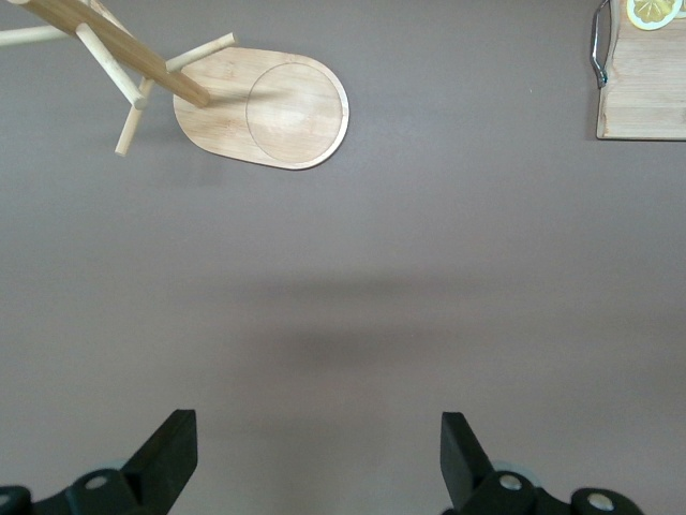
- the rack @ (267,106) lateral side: left
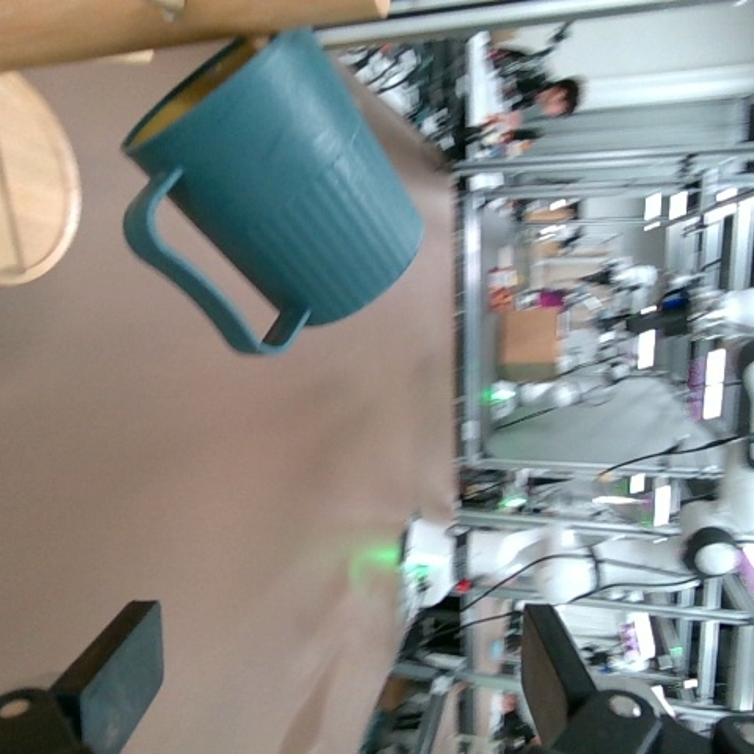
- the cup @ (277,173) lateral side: left
